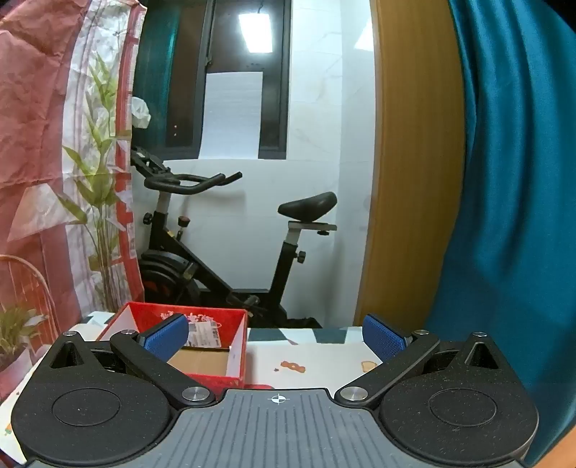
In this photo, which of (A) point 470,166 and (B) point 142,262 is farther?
(B) point 142,262

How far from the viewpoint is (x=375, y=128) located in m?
0.712

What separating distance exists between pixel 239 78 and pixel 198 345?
1.367 m

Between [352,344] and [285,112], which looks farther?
[285,112]

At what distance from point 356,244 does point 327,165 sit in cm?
50.1

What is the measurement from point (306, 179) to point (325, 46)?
74.3cm

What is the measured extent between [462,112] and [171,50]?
1632 mm

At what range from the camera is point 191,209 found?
133.9 centimetres

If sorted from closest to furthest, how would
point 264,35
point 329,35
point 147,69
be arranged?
point 329,35
point 264,35
point 147,69

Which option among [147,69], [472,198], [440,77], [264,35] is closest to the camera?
[472,198]

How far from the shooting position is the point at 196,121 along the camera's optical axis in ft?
4.407

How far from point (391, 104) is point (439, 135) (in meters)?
0.180

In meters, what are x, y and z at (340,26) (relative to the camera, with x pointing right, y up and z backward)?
(0.336, 1.197, -1.028)

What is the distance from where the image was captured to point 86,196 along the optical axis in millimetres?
668

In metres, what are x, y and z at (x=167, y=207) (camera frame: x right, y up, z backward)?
(-0.466, 0.184, -1.065)

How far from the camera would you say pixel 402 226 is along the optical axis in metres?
0.740

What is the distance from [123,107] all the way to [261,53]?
88.9 cm

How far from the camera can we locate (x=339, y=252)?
49.15 inches

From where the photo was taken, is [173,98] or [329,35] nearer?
[329,35]

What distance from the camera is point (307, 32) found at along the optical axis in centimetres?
104.7

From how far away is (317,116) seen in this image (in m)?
1.195

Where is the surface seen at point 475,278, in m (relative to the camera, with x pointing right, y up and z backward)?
(0.367, -0.052, -0.397)

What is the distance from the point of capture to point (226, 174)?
1290 mm
